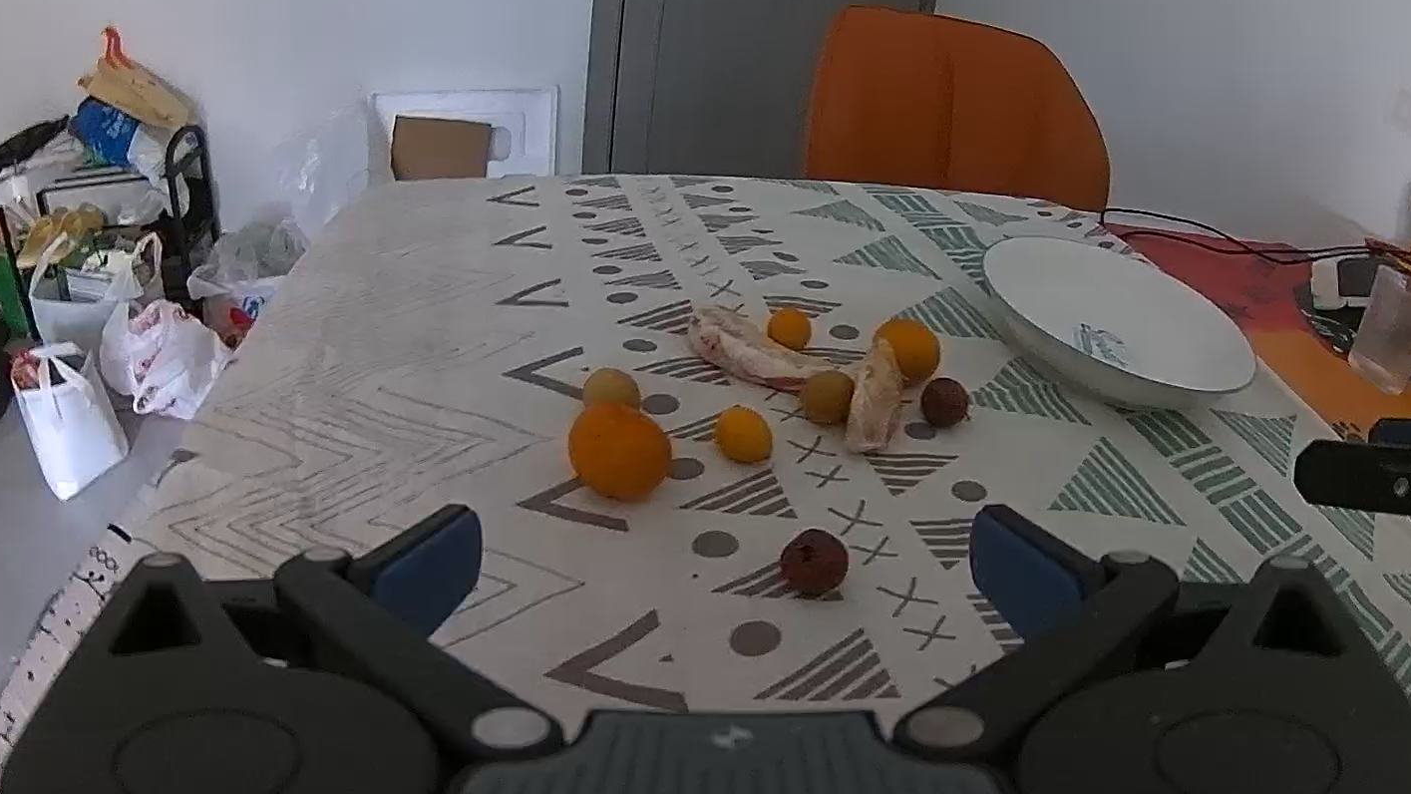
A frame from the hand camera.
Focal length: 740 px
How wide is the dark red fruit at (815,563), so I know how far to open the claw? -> approximately 2.6 cm
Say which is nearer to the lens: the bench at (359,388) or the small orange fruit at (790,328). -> the bench
